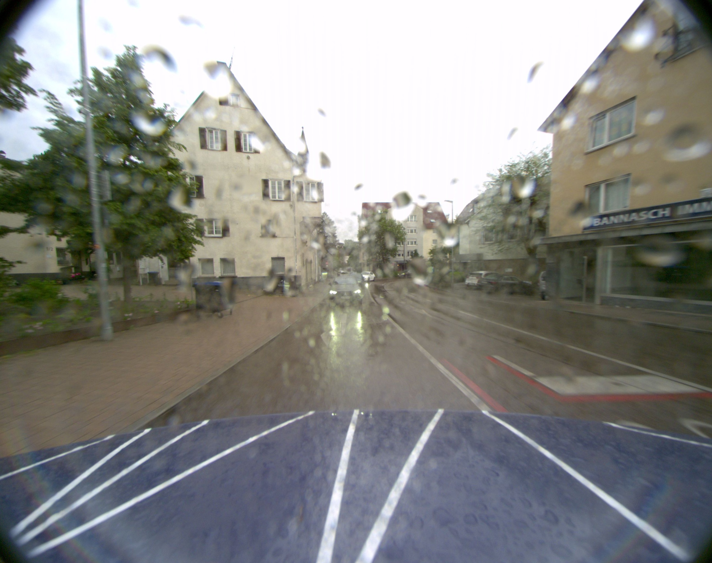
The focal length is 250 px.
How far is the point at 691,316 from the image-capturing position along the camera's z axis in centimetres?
814

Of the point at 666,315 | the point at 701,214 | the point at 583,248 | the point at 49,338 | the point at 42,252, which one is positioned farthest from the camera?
the point at 42,252

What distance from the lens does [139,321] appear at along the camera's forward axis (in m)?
7.34

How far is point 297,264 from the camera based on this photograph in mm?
18689

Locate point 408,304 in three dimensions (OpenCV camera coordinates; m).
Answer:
(2.81, 1.11, 13.79)

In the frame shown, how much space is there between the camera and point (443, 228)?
60491mm

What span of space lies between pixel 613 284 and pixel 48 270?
99.3 ft

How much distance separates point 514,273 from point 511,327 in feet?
16.5

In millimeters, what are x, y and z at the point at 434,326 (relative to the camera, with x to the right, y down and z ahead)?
(2485, 1371, 8054)

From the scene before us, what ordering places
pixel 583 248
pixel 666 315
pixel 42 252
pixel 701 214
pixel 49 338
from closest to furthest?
pixel 49 338 → pixel 701 214 → pixel 666 315 → pixel 583 248 → pixel 42 252

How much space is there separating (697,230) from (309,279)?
2212 cm

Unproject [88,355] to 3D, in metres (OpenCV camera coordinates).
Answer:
(-5.59, 1.48, 5.19)

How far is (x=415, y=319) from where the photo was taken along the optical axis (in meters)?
9.56

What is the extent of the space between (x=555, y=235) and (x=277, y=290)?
617 inches

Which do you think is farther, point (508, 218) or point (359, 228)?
point (359, 228)

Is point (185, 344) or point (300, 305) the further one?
point (300, 305)

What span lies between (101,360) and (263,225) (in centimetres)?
1440

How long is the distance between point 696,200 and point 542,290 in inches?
293

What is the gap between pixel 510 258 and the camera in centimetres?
2316

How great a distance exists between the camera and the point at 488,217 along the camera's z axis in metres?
24.7

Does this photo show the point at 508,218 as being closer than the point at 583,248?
No

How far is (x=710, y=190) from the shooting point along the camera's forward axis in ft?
25.2

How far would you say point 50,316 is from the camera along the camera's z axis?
22.0 ft
